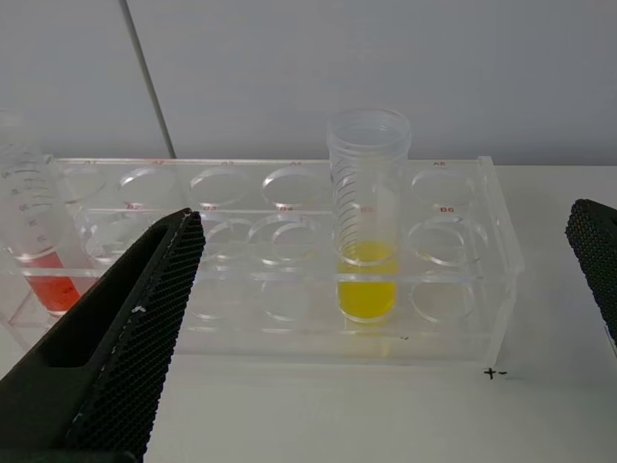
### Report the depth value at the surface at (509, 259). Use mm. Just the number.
188

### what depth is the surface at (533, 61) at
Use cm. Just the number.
32.1

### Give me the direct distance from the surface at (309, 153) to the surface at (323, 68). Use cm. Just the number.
7.0

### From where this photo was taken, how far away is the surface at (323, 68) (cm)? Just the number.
33.8

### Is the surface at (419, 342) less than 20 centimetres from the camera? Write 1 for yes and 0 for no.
0

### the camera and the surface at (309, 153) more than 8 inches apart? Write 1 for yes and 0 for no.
1

